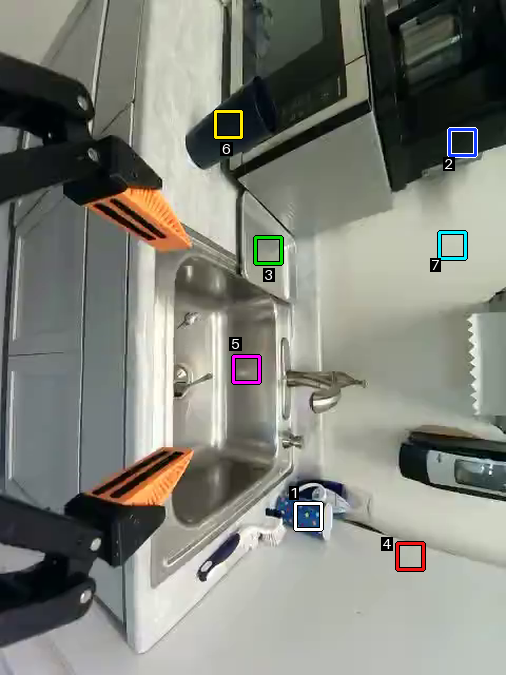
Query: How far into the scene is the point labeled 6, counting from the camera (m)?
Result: 0.434 m
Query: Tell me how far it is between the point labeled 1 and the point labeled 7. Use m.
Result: 0.822 m
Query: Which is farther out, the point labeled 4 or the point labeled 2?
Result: the point labeled 4
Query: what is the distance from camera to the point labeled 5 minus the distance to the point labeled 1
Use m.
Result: 0.163 m
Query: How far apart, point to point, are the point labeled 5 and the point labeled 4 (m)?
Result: 0.628 m
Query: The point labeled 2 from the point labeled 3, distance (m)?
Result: 0.474 m
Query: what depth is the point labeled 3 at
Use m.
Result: 0.751 m
